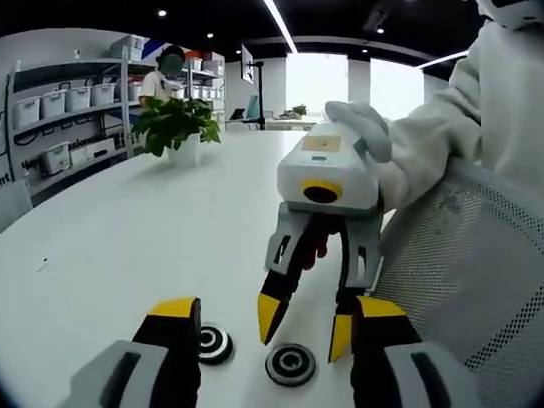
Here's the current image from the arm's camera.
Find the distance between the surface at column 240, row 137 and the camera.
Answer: 1.508 metres or so.
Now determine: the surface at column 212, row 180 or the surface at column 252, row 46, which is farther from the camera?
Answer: My answer is the surface at column 252, row 46.
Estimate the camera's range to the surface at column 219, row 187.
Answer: Around 0.575 metres.
